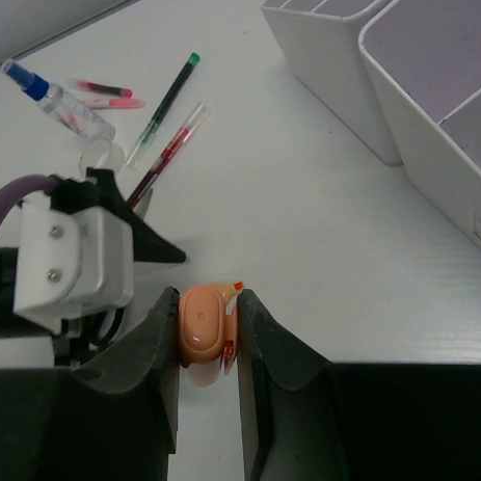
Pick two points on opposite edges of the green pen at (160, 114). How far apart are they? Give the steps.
Real size: about 14.0 cm
Endpoints: (129, 167), (196, 54)
Apparent size = sqrt((196 - 129)^2 + (167 - 54)^2) = 131 px
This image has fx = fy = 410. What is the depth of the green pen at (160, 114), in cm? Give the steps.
Distance = focal length * real size / apparent size = 410 * 14.0 / 131 = 43.8 cm
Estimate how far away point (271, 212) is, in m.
0.326
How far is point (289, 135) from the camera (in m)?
0.343
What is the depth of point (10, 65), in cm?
37.6
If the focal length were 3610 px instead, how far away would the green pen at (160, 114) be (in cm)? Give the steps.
Distance = focal length * real size / apparent size = 3610 * 14.0 / 131 = 385.8 cm
